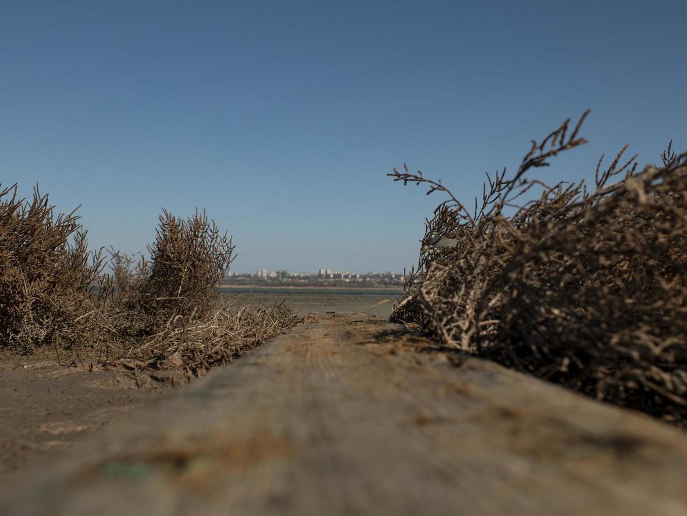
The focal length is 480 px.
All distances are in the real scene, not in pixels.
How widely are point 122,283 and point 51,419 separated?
11770 mm

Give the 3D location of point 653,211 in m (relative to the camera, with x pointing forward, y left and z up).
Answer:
(1.89, -1.23, 0.18)

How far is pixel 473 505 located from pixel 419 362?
1067 mm

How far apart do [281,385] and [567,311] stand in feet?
3.65

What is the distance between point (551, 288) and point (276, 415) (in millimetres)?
1484

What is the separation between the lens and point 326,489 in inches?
26.7

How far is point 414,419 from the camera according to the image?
99 cm

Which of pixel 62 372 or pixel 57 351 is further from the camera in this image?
pixel 57 351

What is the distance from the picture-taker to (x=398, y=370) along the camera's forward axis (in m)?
1.55

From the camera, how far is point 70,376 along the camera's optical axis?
5.68m

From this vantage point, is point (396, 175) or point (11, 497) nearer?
point (11, 497)

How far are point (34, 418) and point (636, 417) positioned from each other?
398cm

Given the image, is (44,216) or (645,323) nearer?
(645,323)

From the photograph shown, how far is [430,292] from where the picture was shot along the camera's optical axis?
9.45 ft

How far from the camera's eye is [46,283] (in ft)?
26.6

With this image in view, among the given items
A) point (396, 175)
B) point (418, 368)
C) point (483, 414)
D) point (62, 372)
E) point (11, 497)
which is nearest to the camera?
point (11, 497)

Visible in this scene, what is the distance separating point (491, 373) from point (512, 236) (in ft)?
4.02

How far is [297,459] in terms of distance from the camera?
785 mm

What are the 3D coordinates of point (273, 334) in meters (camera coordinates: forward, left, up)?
(5.39, 0.77, -0.85)

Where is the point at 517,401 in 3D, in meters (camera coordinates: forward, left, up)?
(1.07, -0.39, -0.32)

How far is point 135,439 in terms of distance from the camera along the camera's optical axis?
84cm

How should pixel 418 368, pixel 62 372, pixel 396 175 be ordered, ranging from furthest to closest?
pixel 62 372 > pixel 396 175 > pixel 418 368

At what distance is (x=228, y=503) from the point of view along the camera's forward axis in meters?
0.65
